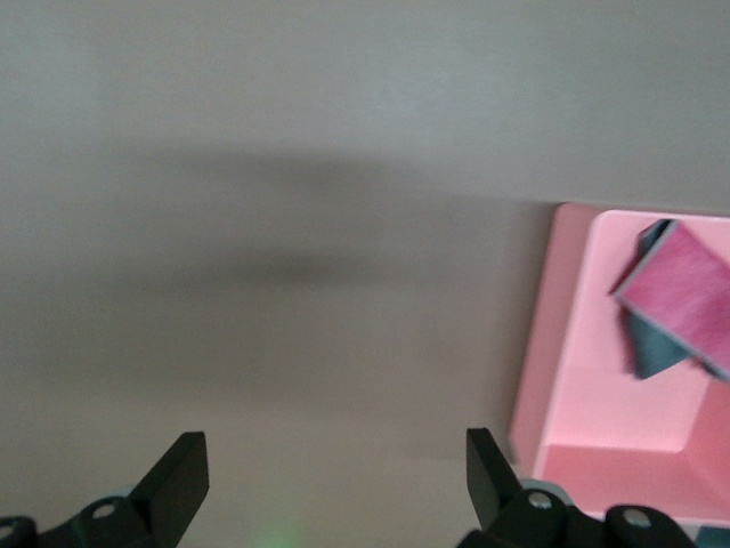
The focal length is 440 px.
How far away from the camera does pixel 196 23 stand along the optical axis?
41.0cm

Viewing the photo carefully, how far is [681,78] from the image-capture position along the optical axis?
0.421m

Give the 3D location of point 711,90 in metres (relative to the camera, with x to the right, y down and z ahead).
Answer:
(0.333, -0.179, 0.425)

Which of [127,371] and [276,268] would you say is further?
[127,371]

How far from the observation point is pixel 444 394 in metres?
0.533

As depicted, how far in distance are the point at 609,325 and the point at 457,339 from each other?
172mm

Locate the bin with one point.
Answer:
[569, 378]

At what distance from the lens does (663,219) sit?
1.497 ft

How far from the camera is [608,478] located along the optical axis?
515mm

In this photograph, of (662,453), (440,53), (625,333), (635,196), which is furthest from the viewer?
(662,453)

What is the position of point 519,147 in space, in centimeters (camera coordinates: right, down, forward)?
(15.3, -12.9, 44.3)

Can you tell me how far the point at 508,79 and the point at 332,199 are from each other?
0.207 metres

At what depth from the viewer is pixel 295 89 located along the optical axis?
427 millimetres

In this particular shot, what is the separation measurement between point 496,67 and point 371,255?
0.727ft

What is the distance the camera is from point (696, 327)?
1.515 feet

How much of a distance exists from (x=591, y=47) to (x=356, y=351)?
39.1cm

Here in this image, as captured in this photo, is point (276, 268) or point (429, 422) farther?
point (429, 422)

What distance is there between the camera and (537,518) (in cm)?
9.7
